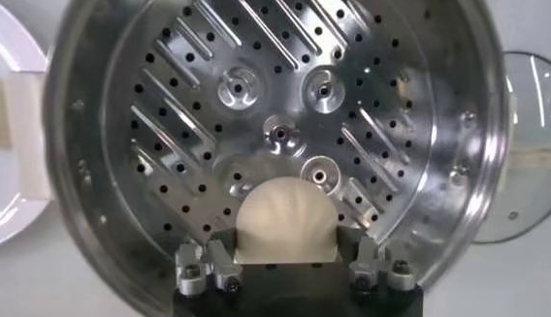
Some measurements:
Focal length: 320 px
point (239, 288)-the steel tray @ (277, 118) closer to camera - Point (239, 288)
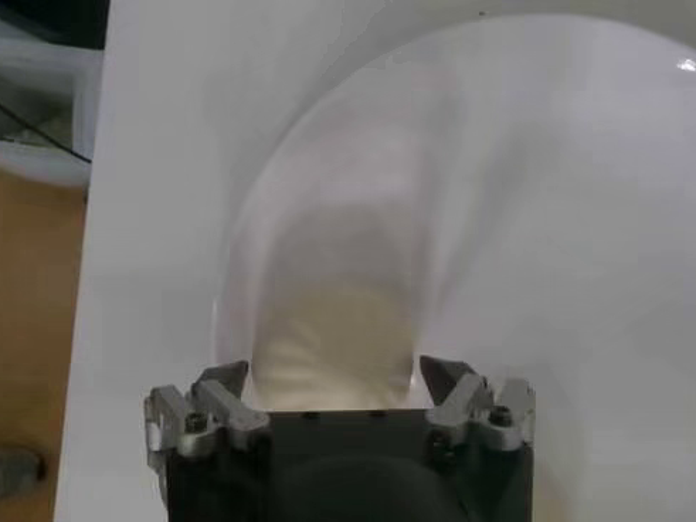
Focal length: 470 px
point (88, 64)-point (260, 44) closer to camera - Point (260, 44)
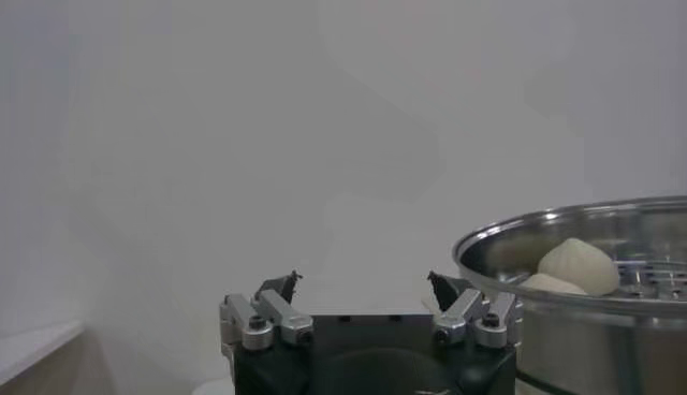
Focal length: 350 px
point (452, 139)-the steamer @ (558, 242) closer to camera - The steamer @ (558, 242)
